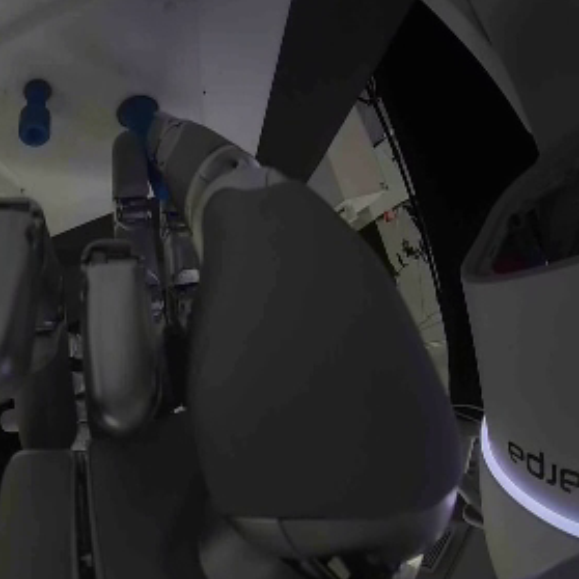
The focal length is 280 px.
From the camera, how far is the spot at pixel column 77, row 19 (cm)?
5.6 cm.
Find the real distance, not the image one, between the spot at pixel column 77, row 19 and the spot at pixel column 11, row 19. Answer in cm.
2.5 cm.
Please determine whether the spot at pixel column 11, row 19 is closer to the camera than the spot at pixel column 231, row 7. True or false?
True.
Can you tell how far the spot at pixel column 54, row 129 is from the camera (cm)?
8.9 cm.
